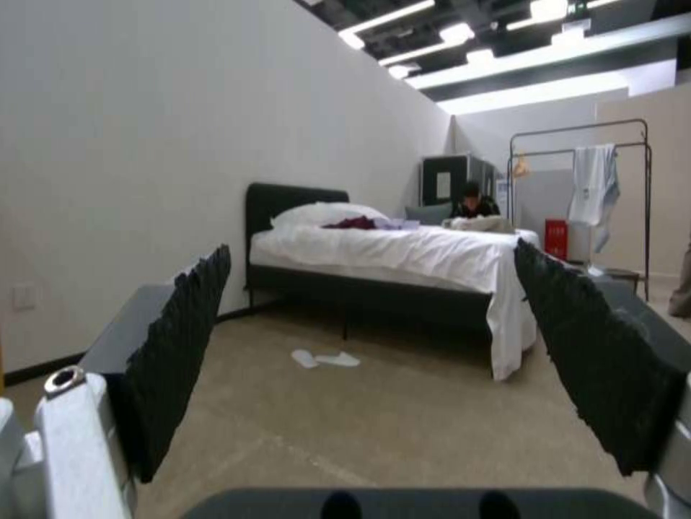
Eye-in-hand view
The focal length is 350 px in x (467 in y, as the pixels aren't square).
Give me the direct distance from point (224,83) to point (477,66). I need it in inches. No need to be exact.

My estimate is 266 inches.

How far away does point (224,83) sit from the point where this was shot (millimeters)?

About 2680 millimeters from the camera.

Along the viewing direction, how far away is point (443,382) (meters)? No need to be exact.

Estimated at 1.73 meters.

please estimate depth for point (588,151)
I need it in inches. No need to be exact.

143 inches or so.

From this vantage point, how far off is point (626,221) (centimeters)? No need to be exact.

395 centimeters.

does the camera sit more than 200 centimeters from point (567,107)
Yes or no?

Yes.

